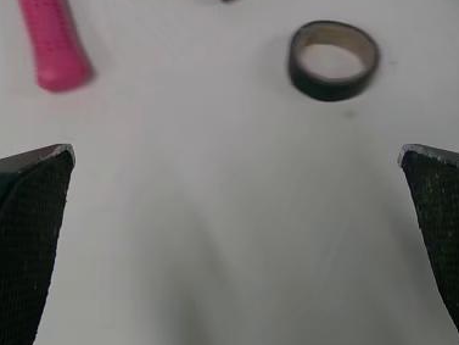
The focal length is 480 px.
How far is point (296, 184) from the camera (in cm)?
19.3
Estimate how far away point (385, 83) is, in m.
0.22
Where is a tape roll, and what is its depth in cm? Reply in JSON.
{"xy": [343, 35], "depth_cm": 23.1}
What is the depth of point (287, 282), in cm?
17.2
